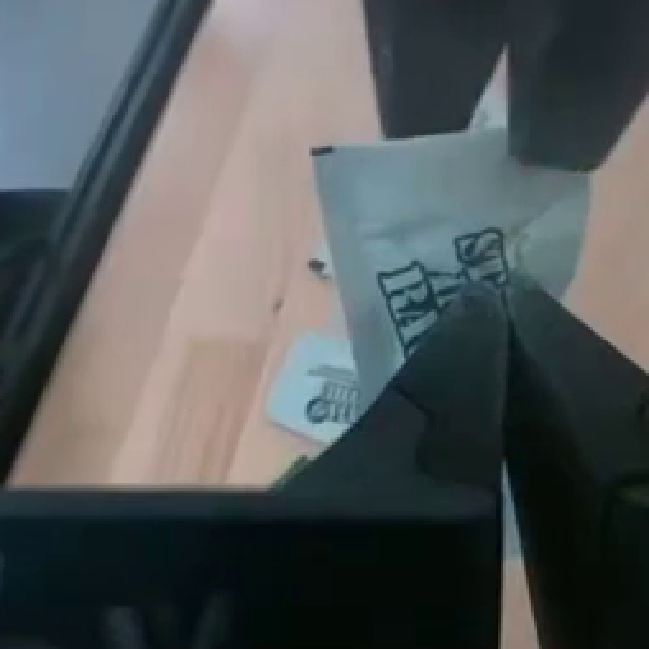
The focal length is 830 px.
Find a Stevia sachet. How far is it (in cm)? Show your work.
Pixel: (427, 221)
Endpoints: (334, 278), (578, 249)
Apparent size = √((578 - 334)² + (278 - 249)²) = 246 px
True size ≈ 3.3 cm
Depth = focal length × true size / apparent size = 830 × 3.3 / 246 = 11.1 cm
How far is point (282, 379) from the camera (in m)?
0.292
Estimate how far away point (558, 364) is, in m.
0.082
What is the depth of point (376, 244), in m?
0.110
